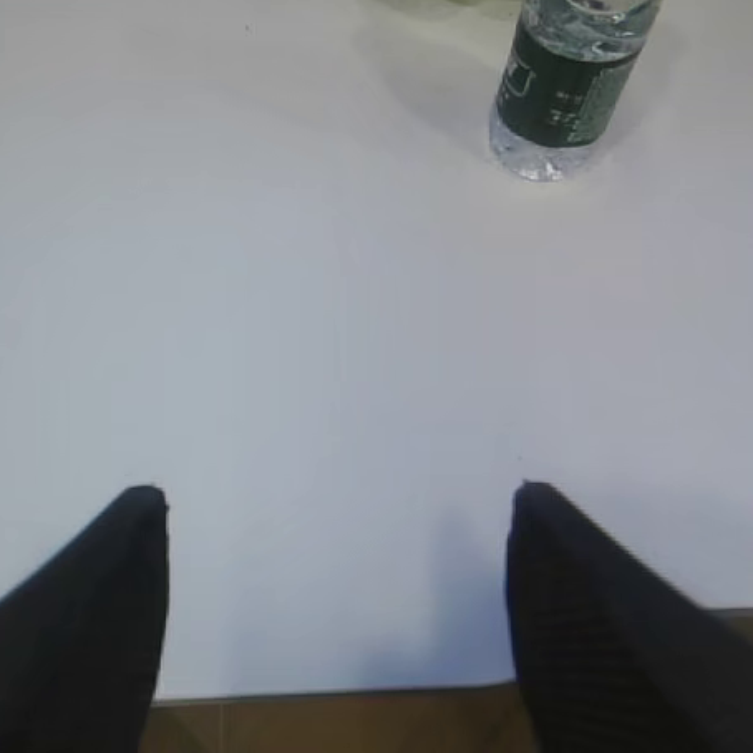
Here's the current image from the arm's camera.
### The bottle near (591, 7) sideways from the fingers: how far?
4.3 inches right.

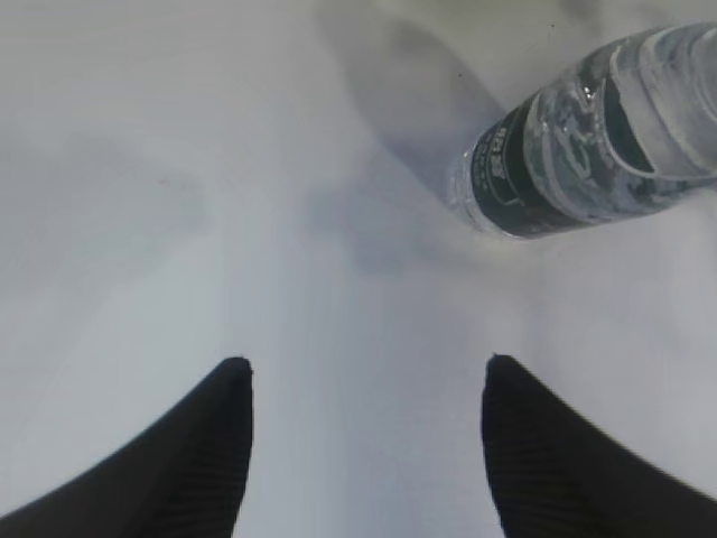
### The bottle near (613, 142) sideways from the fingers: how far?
2.9 inches right.

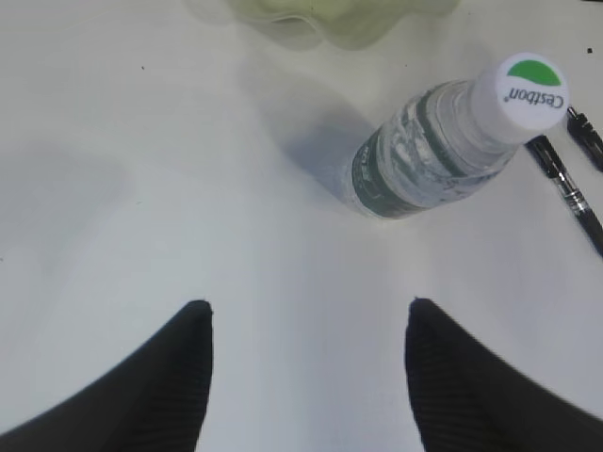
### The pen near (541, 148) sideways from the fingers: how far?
7.1 inches right.

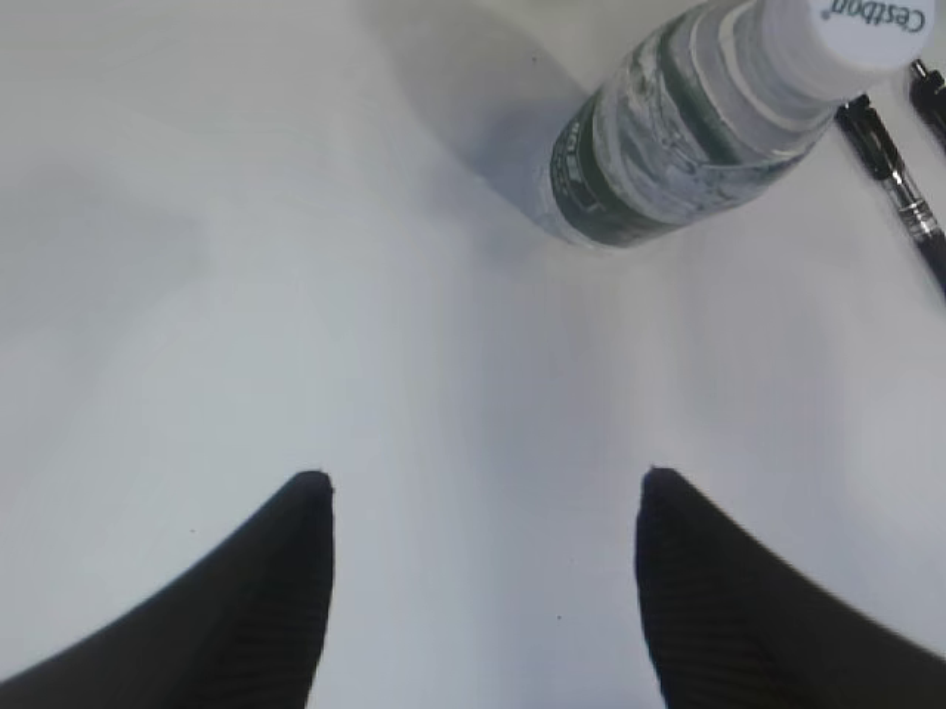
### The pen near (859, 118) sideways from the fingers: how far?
6.8 inches right.

